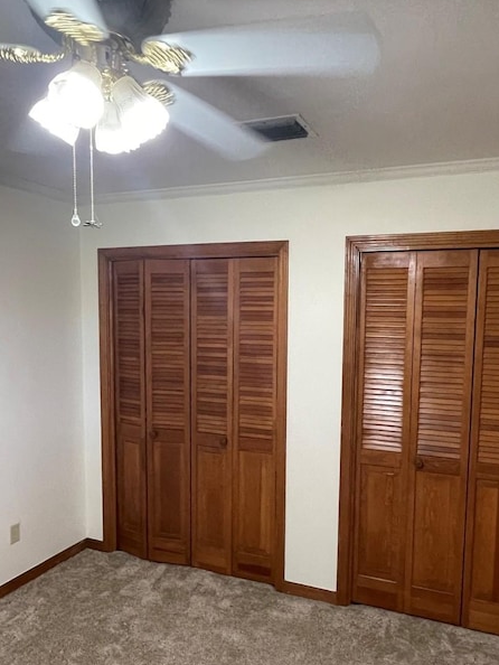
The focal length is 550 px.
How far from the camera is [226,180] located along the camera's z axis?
9.96 ft

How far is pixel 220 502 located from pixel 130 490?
0.69 m

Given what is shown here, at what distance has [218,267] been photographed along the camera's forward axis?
3.25 m

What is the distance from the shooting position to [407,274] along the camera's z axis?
2784mm

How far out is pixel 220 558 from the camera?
3.31 meters

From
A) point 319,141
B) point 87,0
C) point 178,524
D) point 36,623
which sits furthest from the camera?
point 178,524

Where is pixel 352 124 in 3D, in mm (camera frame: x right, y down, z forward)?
(389, -770, 2069)

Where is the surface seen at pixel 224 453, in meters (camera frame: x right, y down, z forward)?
(-0.15, 0.74, 3.28)

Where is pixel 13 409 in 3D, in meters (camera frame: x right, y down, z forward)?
(-1.35, 0.45, 3.19)

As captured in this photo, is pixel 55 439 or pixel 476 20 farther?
pixel 55 439

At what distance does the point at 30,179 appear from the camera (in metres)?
3.11

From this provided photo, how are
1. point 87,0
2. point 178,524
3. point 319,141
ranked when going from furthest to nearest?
point 178,524
point 319,141
point 87,0

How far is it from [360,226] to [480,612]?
2.10 m

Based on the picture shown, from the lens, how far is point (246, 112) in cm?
196

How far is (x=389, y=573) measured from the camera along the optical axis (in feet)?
9.40

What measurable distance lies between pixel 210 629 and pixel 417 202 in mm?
2419

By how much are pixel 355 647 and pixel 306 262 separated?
1.98 metres

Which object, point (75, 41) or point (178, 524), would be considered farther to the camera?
point (178, 524)

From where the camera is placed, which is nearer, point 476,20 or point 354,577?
point 476,20

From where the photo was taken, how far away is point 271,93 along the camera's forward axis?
5.79ft

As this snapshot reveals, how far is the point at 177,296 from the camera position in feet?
11.1

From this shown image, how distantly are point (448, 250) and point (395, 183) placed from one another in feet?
1.43

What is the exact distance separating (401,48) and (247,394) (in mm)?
2104
